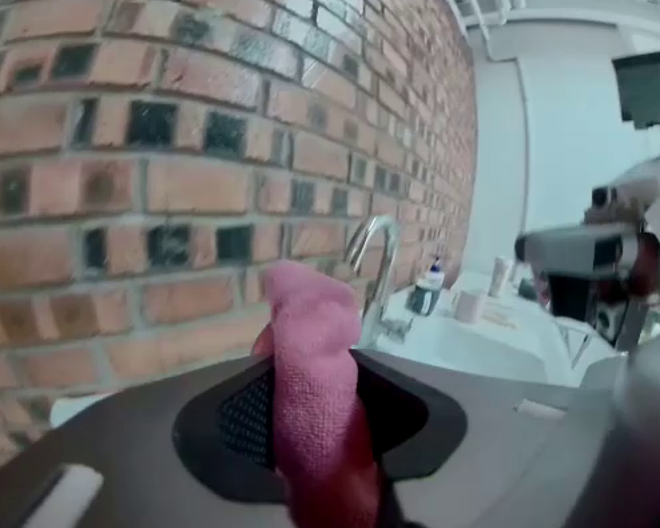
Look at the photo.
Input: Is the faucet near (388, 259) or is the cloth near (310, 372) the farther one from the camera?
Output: The faucet.
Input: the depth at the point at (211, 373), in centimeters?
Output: About 6.5 centimeters.
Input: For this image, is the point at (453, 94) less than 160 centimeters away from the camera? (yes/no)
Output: Yes.
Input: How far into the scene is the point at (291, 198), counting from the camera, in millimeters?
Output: About 265 millimeters.
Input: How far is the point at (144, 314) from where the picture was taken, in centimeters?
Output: About 16.4 centimeters.
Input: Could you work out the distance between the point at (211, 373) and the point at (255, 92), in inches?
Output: About 10.9 inches.
